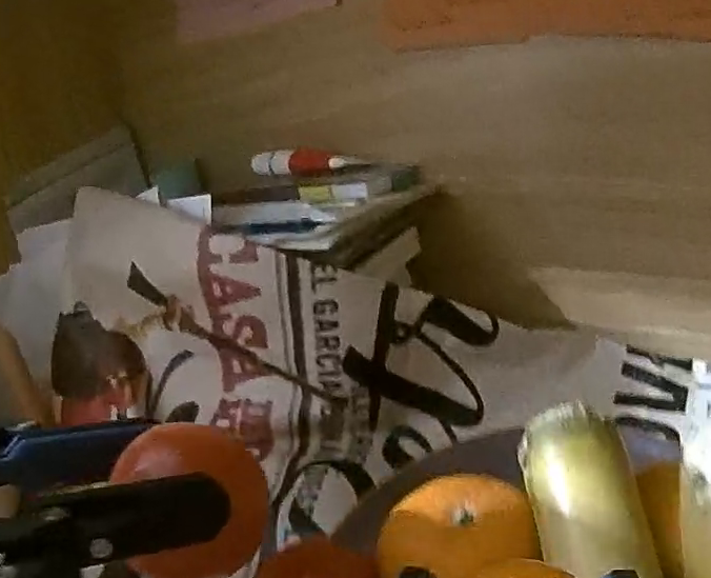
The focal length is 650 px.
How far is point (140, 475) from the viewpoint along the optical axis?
0.574 feet

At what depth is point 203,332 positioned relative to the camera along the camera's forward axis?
0.360m

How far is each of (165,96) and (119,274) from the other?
0.195 metres

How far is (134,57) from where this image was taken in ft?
1.635

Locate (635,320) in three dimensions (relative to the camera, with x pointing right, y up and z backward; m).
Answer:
(0.160, -0.015, -0.350)

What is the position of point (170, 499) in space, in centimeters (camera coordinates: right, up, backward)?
(-4.8, -4.9, -15.2)

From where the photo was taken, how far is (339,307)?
326mm

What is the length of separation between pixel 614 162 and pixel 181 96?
0.328 m

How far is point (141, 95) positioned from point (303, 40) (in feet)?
0.574

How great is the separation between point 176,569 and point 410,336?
0.196 m

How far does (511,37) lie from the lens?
330mm

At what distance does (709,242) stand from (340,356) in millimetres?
203

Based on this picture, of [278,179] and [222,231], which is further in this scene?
[278,179]

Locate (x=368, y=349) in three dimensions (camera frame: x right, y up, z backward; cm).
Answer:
(0.7, -3.1, -33.3)

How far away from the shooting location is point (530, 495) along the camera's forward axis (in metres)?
0.196

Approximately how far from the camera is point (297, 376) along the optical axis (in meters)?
0.343

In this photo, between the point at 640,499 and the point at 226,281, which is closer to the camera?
the point at 640,499

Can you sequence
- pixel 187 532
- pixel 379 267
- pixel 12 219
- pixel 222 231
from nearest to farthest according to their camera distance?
pixel 187 532, pixel 222 231, pixel 379 267, pixel 12 219

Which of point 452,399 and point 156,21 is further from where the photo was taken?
point 156,21

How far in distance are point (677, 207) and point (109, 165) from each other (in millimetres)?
426

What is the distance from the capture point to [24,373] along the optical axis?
38.7cm

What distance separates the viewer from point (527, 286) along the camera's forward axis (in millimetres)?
383

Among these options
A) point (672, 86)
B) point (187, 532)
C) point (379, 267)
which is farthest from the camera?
point (379, 267)
